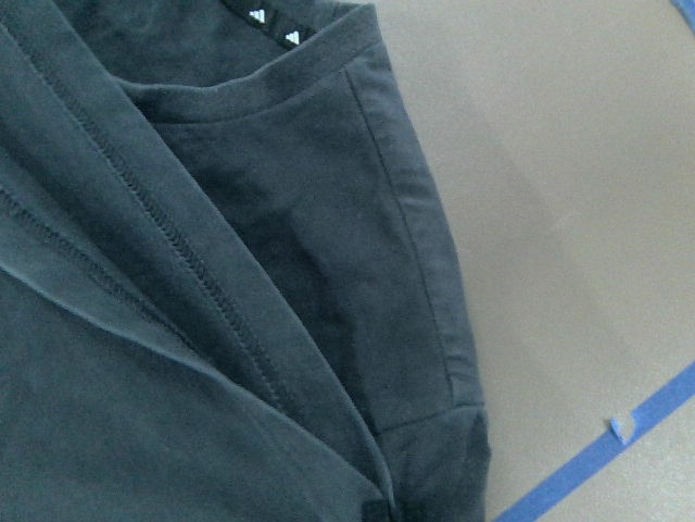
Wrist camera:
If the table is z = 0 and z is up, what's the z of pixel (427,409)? 21 mm
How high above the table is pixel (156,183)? 30 mm
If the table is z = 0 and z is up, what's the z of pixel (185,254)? 30 mm
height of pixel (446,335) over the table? 16 mm
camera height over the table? 200 mm
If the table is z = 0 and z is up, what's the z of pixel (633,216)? 0 mm
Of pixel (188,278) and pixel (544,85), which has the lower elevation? pixel (544,85)
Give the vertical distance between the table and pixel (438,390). 19 mm
